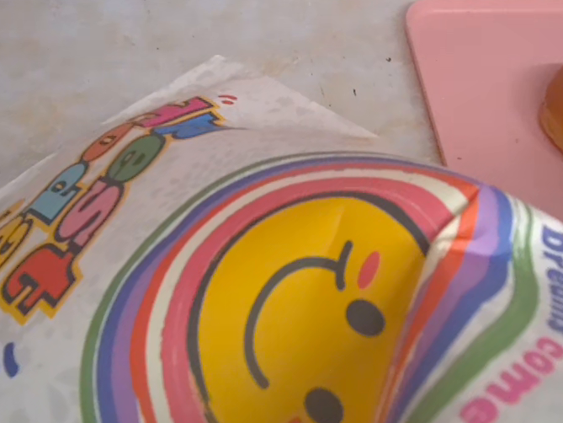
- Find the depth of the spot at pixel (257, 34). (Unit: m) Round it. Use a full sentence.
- The distance between the lens and the spot at pixel (257, 34) is 0.47 m.
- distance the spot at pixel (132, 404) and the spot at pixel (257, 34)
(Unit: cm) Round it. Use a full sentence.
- The straight-line distance between the spot at pixel (132, 404) and the spot at pixel (257, 34) is 38 cm.
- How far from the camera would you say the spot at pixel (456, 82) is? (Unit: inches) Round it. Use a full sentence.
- The z-distance from the camera to the spot at pixel (456, 82) is 17 in.
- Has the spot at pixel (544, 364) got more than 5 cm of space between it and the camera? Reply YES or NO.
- YES
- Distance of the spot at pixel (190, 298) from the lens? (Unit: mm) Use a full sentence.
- Measured from the camera, the spot at pixel (190, 298) is 141 mm away.
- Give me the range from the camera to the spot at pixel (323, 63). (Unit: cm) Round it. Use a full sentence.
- In this image, the depth of the spot at pixel (323, 63) is roughly 45 cm.
